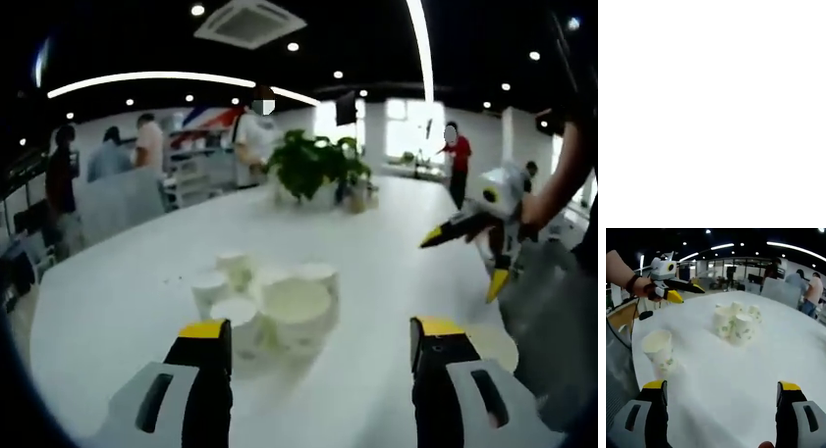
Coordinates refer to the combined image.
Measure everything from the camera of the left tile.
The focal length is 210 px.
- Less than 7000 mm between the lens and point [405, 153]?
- yep
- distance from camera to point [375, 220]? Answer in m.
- 0.692 m
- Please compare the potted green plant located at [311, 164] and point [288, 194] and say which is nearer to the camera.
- the potted green plant located at [311, 164]
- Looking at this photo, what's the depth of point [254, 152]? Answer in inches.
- 57.5 in
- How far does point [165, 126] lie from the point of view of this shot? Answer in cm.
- 376.8 cm
